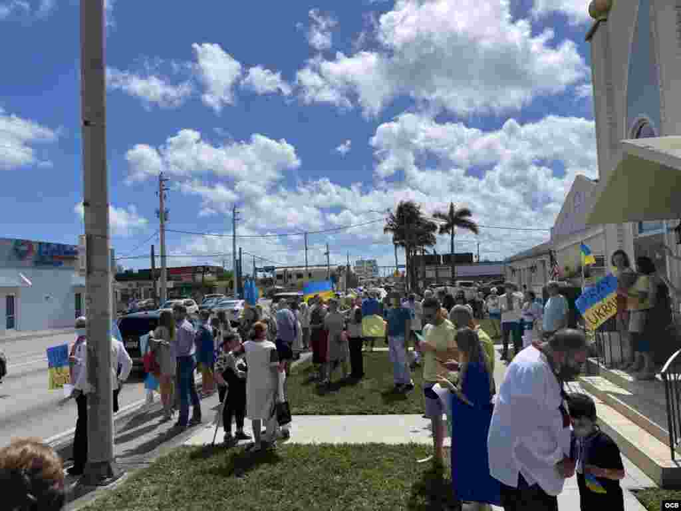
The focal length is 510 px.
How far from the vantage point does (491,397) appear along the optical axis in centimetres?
425

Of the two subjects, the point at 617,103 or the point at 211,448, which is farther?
the point at 617,103

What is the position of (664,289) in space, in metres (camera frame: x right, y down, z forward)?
(4.49, 0.48, 7.07)

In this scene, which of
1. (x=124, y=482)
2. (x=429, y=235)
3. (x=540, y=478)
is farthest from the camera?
(x=429, y=235)

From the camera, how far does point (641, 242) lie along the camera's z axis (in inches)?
455

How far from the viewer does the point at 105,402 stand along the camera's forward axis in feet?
19.1

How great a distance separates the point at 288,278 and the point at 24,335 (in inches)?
1518

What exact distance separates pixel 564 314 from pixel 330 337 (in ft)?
15.4

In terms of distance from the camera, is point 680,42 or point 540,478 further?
point 680,42

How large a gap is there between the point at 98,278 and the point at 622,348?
8533 mm

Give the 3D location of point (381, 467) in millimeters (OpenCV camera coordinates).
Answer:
(467, 2417, 5805)

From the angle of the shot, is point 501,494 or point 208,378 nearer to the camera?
point 501,494

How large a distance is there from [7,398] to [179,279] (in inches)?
2787

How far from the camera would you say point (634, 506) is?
14.6 ft

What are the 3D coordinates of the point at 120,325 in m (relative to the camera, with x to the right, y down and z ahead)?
(-5.87, 1.87, 13.55)

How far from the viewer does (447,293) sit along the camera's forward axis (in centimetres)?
1273

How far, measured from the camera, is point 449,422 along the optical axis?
5.20 meters

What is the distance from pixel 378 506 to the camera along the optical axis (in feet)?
15.8

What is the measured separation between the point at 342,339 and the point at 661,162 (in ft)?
22.8

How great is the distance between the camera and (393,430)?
7.33 metres

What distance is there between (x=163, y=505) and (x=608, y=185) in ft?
25.1

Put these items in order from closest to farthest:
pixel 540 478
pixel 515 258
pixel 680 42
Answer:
1. pixel 540 478
2. pixel 680 42
3. pixel 515 258

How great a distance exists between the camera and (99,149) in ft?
19.9
